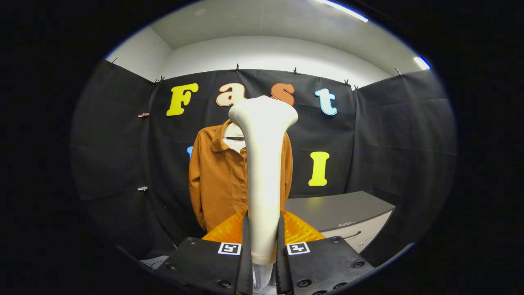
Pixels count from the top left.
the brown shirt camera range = 504 mm
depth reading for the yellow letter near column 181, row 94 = 869 mm
